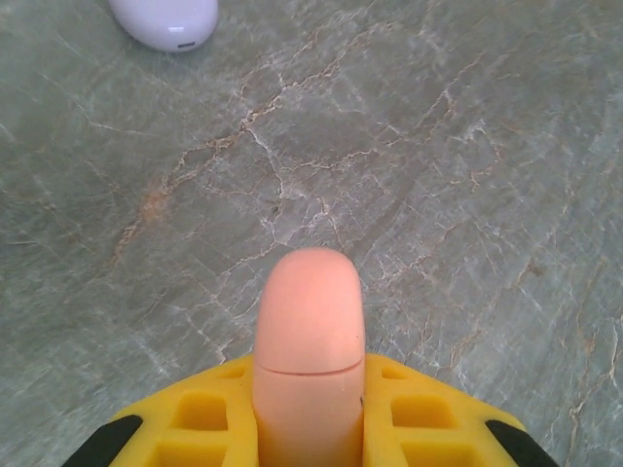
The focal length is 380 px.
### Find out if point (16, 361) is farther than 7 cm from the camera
yes

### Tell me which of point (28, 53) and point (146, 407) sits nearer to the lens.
point (146, 407)

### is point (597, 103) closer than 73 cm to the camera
yes

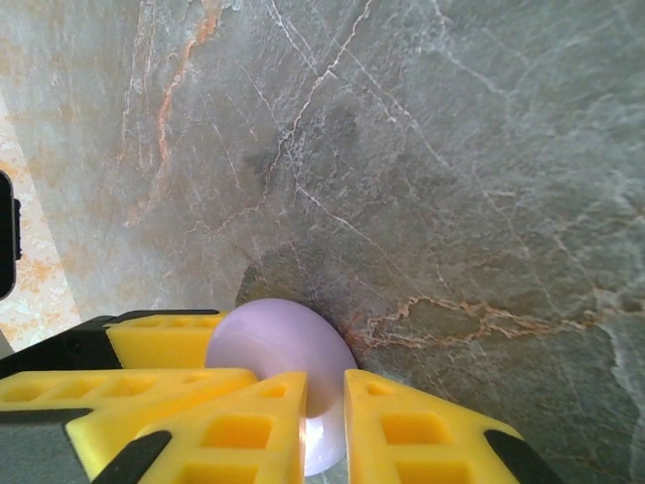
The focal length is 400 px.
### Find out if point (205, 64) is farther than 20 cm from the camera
no

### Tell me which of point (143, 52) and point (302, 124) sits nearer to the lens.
point (302, 124)

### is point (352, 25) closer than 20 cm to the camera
yes

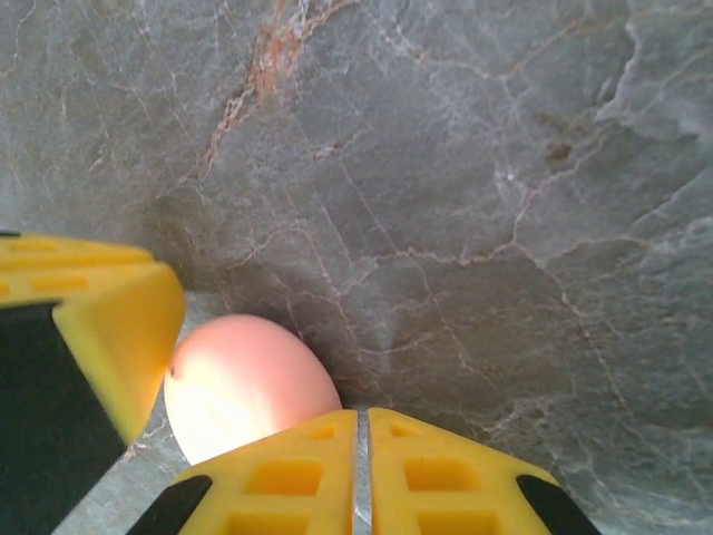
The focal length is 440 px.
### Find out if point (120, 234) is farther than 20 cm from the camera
no

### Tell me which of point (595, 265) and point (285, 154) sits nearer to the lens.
point (595, 265)

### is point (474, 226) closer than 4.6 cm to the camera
no

